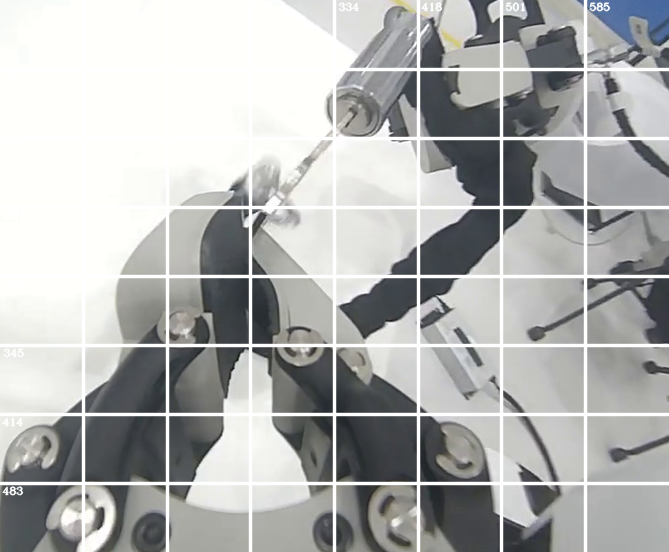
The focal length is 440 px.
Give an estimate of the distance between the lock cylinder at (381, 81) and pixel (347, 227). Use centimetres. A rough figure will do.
33 cm
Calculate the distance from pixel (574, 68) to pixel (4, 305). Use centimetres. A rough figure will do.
34 cm
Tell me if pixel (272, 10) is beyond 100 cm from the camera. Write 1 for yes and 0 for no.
0
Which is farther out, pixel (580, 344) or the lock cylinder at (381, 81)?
Pixel (580, 344)
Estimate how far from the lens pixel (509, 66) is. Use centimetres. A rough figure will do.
17 cm
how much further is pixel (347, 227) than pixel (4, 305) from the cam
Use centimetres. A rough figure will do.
21 cm
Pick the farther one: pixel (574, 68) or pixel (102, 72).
Pixel (102, 72)
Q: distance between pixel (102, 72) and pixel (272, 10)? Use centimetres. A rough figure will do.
28 cm
